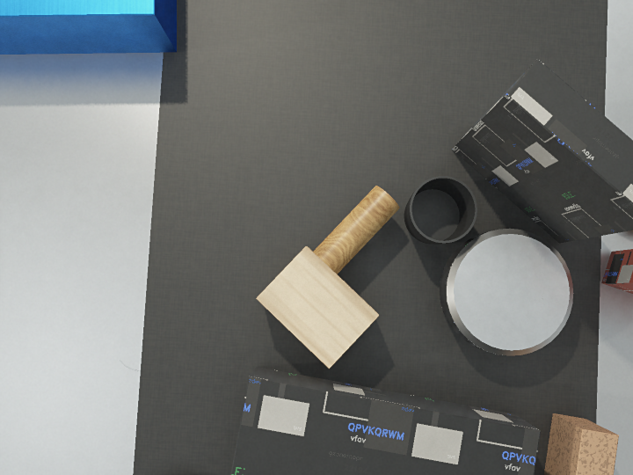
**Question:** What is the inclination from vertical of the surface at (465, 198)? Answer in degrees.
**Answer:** 2

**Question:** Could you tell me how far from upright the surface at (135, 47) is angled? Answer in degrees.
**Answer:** 0

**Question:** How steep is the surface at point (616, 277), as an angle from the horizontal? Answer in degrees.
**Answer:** 90

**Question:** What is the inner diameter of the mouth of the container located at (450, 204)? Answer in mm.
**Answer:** 41

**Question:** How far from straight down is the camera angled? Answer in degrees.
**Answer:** 4

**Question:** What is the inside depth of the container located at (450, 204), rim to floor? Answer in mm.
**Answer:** 41

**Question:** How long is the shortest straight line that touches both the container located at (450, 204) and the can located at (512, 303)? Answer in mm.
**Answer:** 7

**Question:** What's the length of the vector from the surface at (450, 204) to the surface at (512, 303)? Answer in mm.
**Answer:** 83

